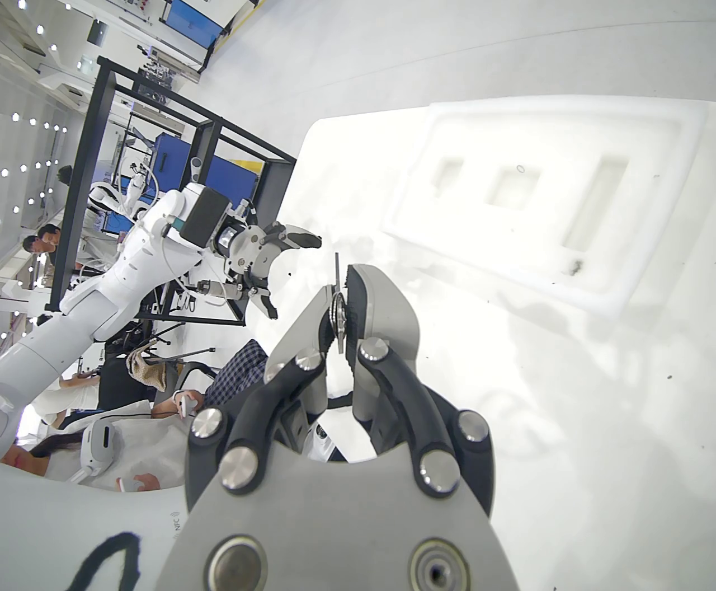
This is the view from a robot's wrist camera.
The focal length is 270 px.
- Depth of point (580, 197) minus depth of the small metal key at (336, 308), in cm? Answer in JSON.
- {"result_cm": 14.1}
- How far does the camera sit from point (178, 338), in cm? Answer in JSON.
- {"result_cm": 319.5}
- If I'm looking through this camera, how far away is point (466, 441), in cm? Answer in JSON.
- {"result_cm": 6.6}
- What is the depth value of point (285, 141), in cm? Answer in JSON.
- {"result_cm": 191.9}
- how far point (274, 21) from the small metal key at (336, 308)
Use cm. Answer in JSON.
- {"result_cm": 370.3}
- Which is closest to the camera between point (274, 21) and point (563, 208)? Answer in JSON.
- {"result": "point (563, 208)"}
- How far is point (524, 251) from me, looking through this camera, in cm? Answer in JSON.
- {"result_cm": 28.2}
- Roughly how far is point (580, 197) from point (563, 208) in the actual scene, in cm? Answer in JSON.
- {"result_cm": 1.8}
